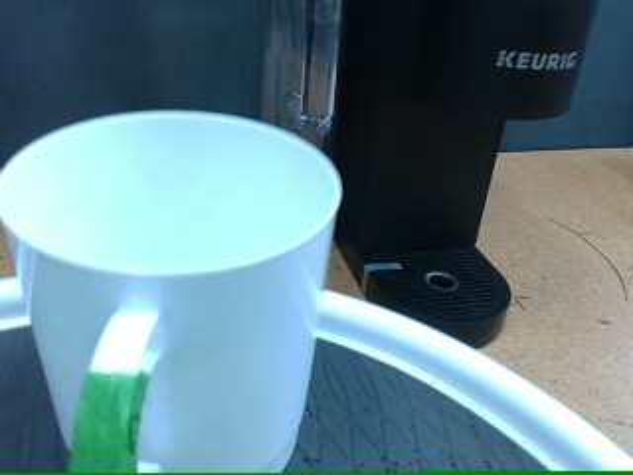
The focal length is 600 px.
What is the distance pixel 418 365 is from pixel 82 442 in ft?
0.428

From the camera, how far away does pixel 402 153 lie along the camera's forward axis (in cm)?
50.2

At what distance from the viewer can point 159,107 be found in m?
0.726

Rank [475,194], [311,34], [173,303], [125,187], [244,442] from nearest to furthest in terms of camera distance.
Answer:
[173,303] < [244,442] < [125,187] < [311,34] < [475,194]

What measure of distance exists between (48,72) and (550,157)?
0.671m

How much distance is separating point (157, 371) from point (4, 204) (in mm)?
46

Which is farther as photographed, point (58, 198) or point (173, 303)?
point (58, 198)

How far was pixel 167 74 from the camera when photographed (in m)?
0.711

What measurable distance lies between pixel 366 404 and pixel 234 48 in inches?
24.13

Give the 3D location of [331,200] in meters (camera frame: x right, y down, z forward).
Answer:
(0.001, -0.008, 0.136)

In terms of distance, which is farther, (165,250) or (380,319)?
(380,319)

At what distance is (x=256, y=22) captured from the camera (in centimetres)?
71.6

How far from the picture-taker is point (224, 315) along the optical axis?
0.110 m

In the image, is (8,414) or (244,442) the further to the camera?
(8,414)

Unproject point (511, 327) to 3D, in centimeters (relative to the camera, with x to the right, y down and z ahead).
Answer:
(15.9, 7.8, 52.4)

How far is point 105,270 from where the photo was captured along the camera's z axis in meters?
0.101

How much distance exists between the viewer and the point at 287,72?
0.501m

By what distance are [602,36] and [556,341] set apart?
0.561m

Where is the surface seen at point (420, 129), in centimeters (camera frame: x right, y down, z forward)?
(7.7, -8.8, 49.5)

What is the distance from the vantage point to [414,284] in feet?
1.690

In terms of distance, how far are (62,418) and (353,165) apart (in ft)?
1.392

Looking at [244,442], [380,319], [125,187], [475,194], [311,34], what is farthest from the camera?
[475,194]

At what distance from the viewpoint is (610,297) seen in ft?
1.903
